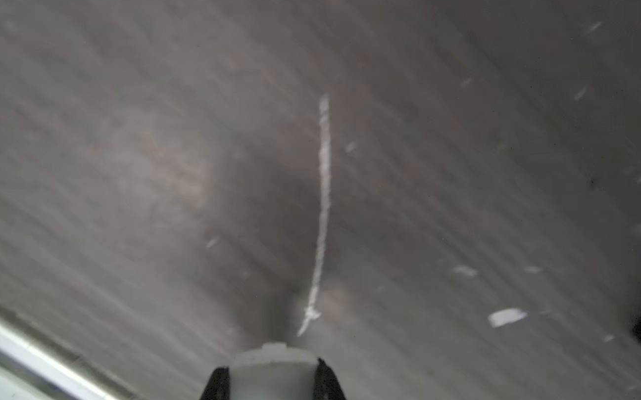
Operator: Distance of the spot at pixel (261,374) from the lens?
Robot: about 0.086 meters
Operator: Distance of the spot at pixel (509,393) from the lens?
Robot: about 0.141 meters
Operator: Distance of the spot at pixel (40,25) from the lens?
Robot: about 0.083 meters
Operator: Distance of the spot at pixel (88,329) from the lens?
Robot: about 0.114 meters
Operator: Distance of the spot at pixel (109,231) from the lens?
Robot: about 0.103 meters
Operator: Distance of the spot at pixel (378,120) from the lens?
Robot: about 0.103 meters
